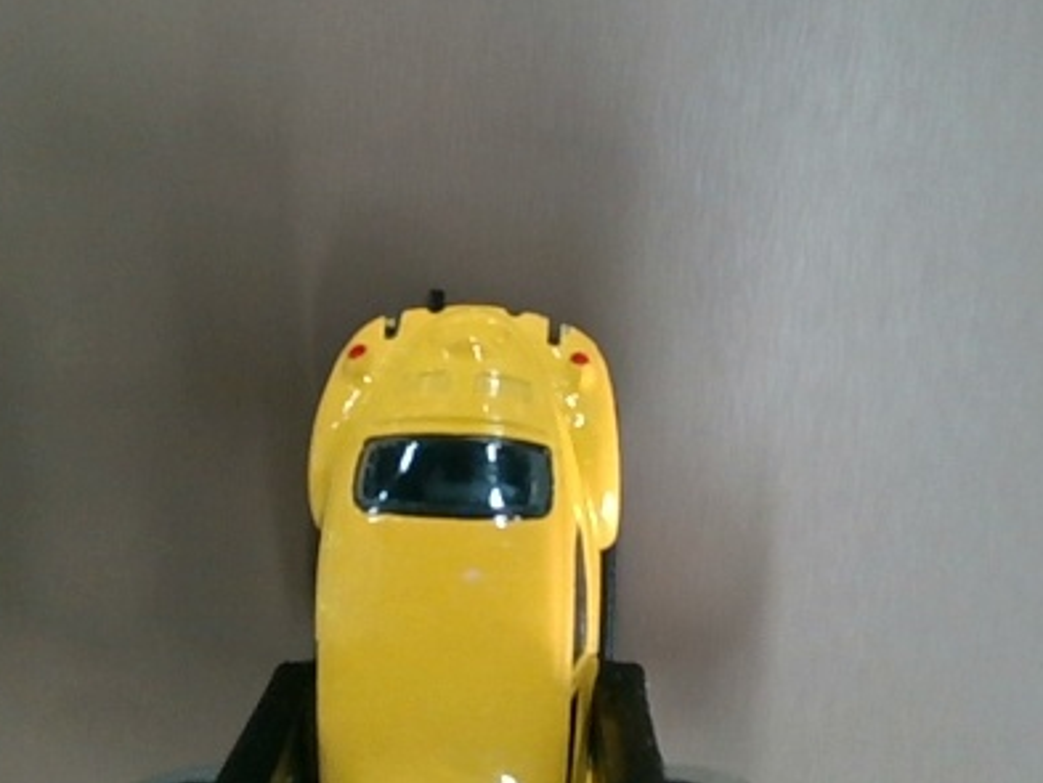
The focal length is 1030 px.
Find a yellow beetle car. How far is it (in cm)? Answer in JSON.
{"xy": [463, 476], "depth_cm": 12.4}
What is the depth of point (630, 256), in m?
0.158
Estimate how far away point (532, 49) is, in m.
0.155
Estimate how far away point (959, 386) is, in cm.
15.7
